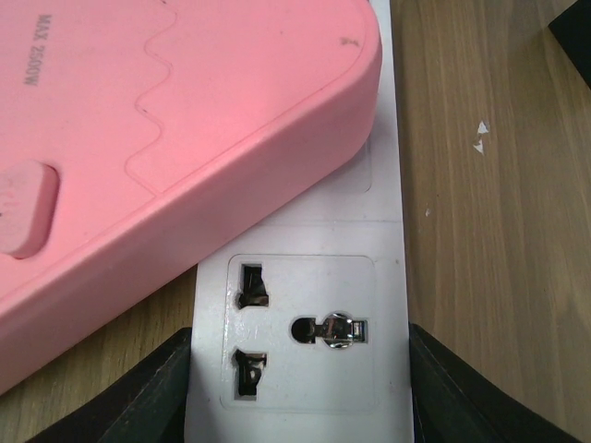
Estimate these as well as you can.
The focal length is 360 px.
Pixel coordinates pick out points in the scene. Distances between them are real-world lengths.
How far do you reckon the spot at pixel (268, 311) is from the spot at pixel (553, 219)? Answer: ~144mm.
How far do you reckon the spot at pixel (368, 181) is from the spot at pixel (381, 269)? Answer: ~22mm.
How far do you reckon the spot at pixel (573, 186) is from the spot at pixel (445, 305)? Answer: ~94mm.
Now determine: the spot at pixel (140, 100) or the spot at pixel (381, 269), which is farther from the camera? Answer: The spot at pixel (381, 269).
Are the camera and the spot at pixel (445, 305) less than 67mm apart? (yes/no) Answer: No.
